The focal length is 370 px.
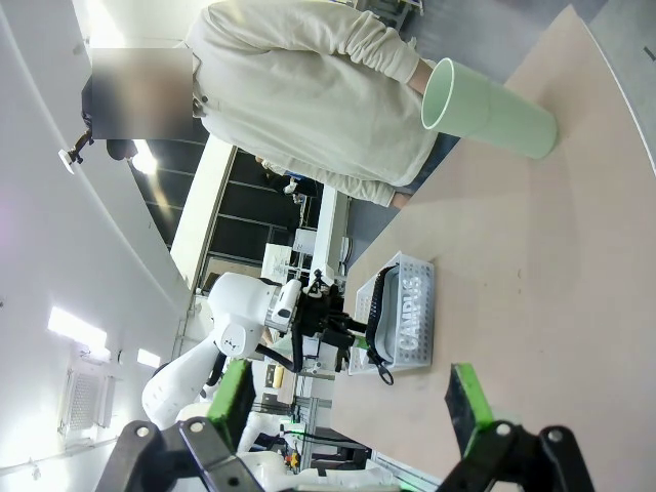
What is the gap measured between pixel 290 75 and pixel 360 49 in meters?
0.155

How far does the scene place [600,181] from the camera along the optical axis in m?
0.277

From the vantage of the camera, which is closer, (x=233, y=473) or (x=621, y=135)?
(x=233, y=473)

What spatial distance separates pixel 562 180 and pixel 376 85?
50.8 cm

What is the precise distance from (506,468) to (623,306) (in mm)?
246

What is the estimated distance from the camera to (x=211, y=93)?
0.750m

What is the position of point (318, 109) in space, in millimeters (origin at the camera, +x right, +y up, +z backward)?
(-9, 319, -760)

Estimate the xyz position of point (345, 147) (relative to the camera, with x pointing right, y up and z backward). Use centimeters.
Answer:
(5.3, 25.2, -82.5)

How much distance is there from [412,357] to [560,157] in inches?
14.03

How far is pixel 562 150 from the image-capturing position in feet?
1.104

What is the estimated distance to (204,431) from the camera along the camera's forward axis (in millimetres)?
93

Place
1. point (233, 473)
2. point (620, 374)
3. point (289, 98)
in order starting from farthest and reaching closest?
point (289, 98) > point (620, 374) > point (233, 473)

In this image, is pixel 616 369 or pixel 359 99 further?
pixel 359 99

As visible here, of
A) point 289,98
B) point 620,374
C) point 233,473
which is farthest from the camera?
point 289,98

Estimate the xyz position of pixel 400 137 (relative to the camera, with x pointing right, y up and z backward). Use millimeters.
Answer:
(176, 272, -806)

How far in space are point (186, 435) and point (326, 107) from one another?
763mm

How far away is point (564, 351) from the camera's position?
299mm

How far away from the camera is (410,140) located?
0.813 meters

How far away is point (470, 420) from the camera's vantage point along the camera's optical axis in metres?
0.102

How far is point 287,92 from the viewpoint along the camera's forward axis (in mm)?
731

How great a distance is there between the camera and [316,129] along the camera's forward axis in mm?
798

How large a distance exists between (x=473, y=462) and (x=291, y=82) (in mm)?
766

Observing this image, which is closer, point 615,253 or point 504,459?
point 504,459
